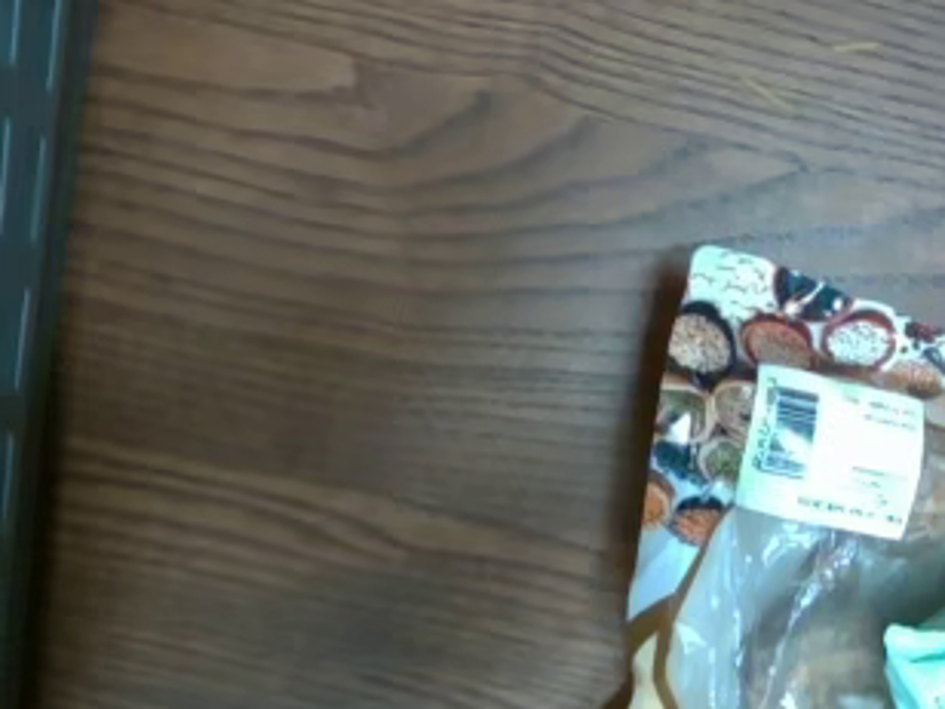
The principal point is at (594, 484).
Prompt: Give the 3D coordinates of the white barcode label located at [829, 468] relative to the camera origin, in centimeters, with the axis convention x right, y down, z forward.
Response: [6.5, -0.5, 27.5]

